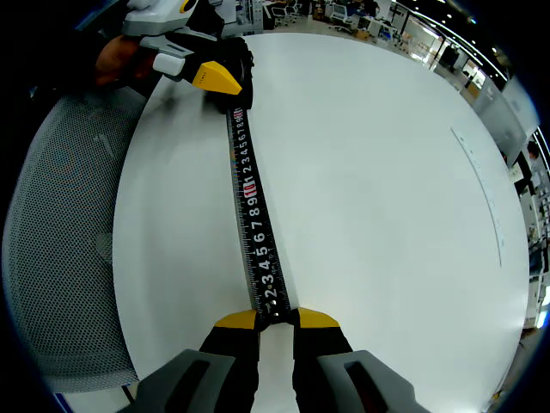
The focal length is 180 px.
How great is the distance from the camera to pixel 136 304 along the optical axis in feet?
0.393

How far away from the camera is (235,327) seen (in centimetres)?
7.9

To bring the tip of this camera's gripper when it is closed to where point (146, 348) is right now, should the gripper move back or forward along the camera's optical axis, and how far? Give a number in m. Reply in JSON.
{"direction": "back", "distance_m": 0.019}

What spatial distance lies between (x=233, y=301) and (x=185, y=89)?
304 millimetres

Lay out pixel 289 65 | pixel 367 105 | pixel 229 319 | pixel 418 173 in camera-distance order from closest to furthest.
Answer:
pixel 229 319, pixel 418 173, pixel 367 105, pixel 289 65

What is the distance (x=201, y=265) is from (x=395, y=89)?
16.26 inches

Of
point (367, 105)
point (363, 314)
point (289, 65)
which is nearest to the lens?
point (363, 314)

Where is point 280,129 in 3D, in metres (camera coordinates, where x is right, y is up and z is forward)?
(0.004, 0.094, 0.175)

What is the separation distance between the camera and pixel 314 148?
0.552 ft

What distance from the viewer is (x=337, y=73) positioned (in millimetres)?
223

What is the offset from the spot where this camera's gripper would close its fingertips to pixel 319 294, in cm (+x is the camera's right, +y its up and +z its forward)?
(2.9, 0.3, 0.4)

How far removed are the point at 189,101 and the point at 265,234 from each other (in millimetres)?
221

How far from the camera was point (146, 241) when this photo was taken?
0.138 meters

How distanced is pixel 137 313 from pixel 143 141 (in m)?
0.203

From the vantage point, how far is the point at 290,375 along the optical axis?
0.108m

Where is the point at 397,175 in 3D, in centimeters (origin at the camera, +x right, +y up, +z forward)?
(13.1, 4.7, 16.3)

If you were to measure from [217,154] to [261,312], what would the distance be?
0.145 meters

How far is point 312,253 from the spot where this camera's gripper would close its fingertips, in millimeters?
44

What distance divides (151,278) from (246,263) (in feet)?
0.298

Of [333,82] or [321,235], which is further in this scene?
[333,82]

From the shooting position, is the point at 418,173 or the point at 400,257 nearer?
the point at 400,257

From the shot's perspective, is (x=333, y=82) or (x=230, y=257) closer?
(x=230, y=257)

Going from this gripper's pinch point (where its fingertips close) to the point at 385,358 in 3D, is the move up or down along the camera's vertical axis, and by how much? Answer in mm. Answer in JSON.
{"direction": "down", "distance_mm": 68}

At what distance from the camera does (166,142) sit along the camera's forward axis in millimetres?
172

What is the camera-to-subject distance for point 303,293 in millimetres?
130

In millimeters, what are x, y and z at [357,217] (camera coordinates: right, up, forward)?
(71, 1, 148)

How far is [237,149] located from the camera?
151 mm
